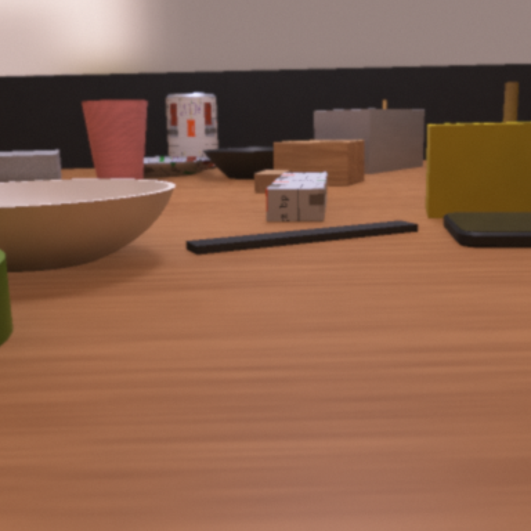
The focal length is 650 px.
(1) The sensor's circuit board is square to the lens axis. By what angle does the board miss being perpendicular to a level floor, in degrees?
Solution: 12°
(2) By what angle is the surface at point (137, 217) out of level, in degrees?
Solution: 55°
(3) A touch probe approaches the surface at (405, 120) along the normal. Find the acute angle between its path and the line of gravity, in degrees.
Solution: 90°
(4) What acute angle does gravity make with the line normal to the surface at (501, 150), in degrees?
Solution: 90°
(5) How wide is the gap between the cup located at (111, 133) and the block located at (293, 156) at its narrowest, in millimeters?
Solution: 166 mm
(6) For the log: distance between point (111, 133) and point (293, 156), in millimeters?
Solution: 211 mm
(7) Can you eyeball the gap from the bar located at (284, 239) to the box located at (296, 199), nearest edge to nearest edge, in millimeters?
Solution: 47 mm
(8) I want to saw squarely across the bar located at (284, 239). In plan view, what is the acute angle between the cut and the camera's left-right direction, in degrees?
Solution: 66°
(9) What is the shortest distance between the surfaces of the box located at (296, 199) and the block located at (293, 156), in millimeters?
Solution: 108 mm
